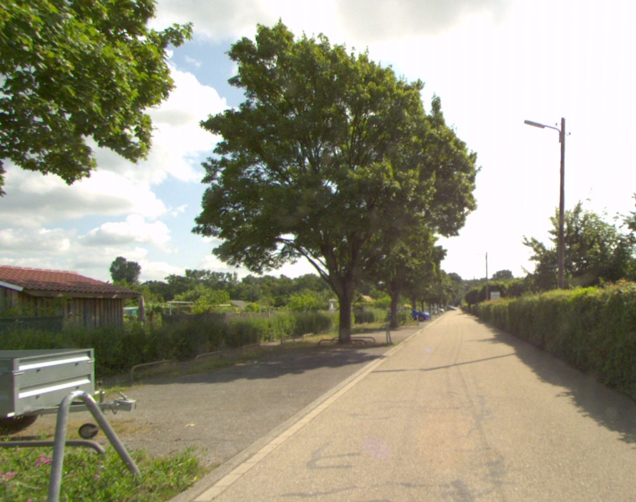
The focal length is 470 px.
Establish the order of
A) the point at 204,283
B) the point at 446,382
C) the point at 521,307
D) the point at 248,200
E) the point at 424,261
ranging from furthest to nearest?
1. the point at 204,283
2. the point at 424,261
3. the point at 521,307
4. the point at 248,200
5. the point at 446,382

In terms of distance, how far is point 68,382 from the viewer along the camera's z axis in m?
6.70

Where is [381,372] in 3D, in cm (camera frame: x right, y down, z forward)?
(161, 297, 1132)

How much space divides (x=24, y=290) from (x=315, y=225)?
309 inches

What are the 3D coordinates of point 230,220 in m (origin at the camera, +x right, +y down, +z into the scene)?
(-2.81, -1.02, 18.80)

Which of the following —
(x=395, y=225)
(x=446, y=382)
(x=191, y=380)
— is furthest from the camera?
(x=395, y=225)

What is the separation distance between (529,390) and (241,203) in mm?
10687

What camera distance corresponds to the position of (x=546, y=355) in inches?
471

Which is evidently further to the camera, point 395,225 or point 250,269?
point 250,269

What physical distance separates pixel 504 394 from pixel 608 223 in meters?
15.5

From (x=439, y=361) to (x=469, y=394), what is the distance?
16.4 ft

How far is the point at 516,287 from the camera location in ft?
168

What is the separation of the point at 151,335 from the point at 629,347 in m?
13.6

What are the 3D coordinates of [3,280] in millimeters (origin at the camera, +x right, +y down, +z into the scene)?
(-8162, 960, 15923)

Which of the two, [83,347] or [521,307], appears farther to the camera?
[521,307]

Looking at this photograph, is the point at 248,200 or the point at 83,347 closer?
the point at 83,347

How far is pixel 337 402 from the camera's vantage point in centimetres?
812

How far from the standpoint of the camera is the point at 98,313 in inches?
708

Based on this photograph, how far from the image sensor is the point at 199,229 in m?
18.8

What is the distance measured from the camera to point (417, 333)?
26487mm

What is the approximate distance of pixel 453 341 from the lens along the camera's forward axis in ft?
62.6

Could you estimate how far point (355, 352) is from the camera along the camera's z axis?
16595 mm

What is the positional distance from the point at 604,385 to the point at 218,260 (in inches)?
647
